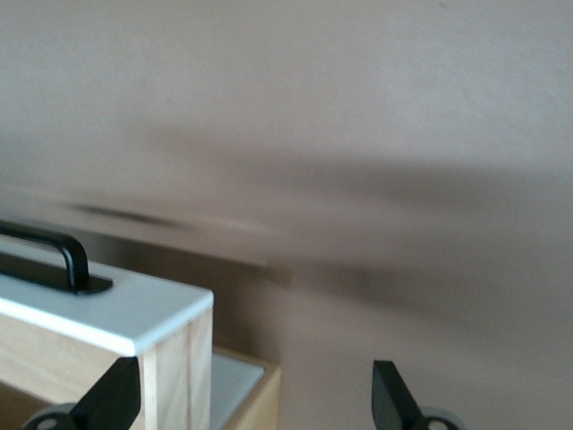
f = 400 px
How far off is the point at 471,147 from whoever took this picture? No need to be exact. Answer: 12 inches.
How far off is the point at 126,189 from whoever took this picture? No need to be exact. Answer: 17 inches.
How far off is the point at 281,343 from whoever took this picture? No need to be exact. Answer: 16 inches.
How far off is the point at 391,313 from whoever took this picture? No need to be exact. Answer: 14 inches.
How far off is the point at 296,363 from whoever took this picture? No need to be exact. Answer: 16 inches.
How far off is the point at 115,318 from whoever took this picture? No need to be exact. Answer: 9 inches.
